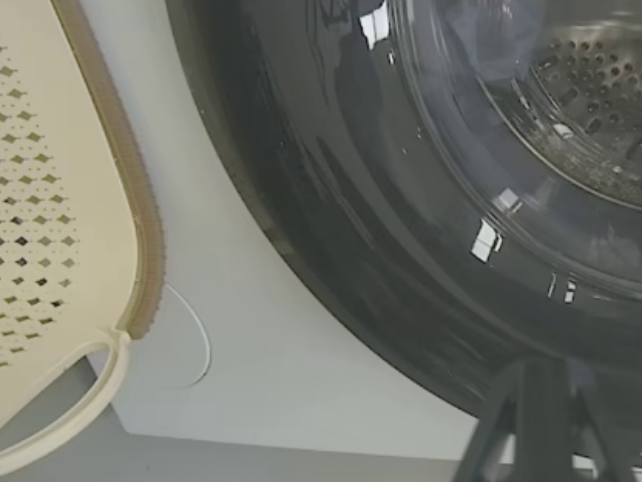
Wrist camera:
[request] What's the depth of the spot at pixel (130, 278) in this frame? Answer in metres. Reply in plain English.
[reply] The spot at pixel (130, 278) lies at roughly 0.482 metres from the camera.
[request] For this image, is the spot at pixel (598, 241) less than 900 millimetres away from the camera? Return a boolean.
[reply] True
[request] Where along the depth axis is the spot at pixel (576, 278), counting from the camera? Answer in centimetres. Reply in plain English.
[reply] From the viewpoint of this photo, the spot at pixel (576, 278) is 37.6 centimetres away.
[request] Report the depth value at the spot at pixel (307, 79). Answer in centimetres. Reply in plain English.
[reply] The depth of the spot at pixel (307, 79) is 36.7 centimetres.
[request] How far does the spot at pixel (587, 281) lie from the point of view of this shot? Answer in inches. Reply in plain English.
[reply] Looking through the camera, the spot at pixel (587, 281) is about 14.7 inches away.
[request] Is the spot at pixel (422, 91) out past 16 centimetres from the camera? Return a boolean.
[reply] True
